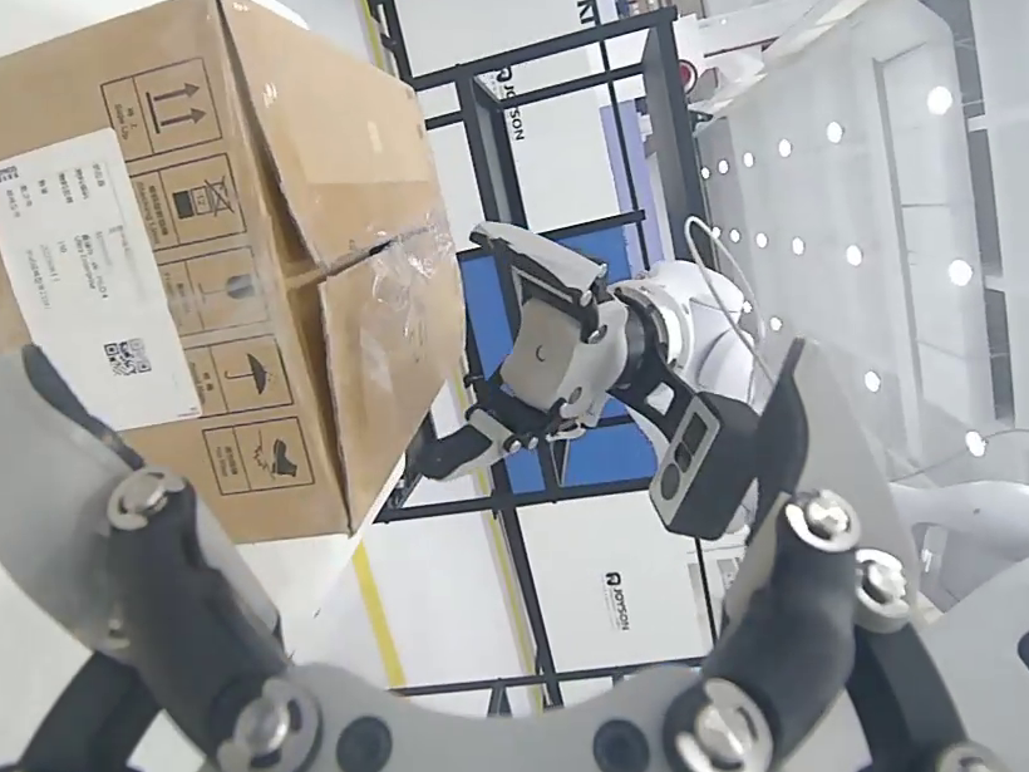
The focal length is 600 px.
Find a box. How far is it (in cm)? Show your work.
Location: (143, 240)
Edges: (134, 13), (290, 538)
Size in the image = √((290 - 134)² + (538 - 13)²) = 548 px
True size ≈ 22.6 cm
Depth = focal length × true size / size in the image = 600 × 22.6 / 548 = 24.7 cm
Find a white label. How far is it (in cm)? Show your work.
Location: (87, 279)
Edges: (44, 148), (131, 427)
Size in the image = √((131 - 44)² + (427 - 148)²) = 292 px
True size ≈ 12.4 cm
Depth = focal length × true size / size in the image = 600 × 12.4 / 292 = 25.5 cm
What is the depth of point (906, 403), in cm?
509.8
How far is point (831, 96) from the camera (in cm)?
506.9
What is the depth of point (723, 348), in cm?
39.2
